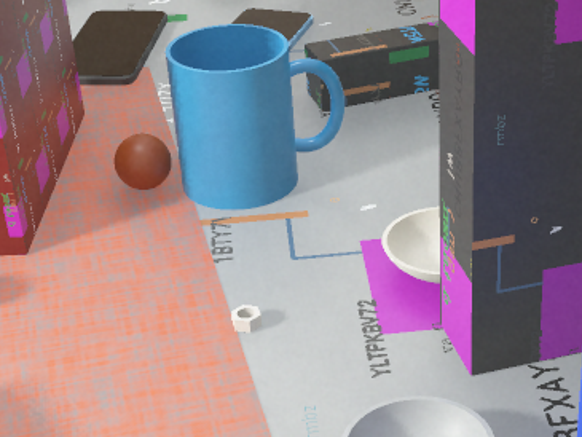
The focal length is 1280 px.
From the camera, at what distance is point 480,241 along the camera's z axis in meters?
0.675

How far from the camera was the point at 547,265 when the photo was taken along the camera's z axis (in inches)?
27.29

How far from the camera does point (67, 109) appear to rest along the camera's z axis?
98.9 cm

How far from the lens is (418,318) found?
77.3 centimetres

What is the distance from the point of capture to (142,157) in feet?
2.974

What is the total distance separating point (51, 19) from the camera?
3.124ft

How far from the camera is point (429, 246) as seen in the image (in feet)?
2.739
